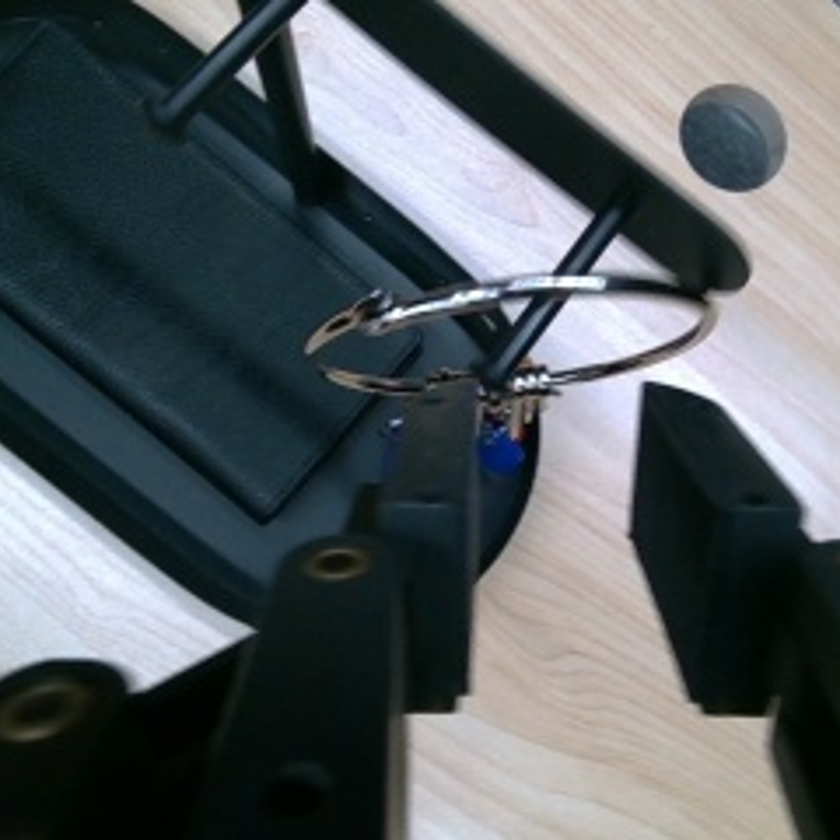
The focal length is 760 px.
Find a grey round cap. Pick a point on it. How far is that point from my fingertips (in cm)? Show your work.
Where the fingertips would meet: at (555, 478), depth ≈ 11.2 cm
Grey round cap: at (729, 138), depth ≈ 33.2 cm
Forward = object depth - fingertip depth = 33.2 - 11.2 = 22.0 cm
Right of the fingertips ≈ 9.4 cm
Down from the fingertips ≈ -13.3 cm
Straight-line distance = √(forward² + right² + down²) = √(22.0² + 9.4² + (-13.3)²) = 27.4 cm
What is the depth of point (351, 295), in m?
0.306
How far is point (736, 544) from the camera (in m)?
0.077
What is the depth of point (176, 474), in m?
0.294
